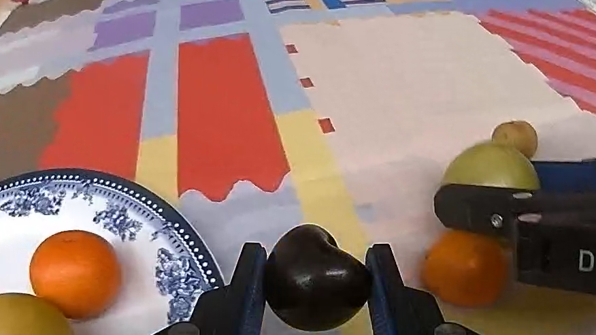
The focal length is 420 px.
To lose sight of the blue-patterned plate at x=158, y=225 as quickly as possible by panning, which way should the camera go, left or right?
Right.
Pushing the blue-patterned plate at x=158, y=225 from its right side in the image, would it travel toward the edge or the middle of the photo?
The edge.
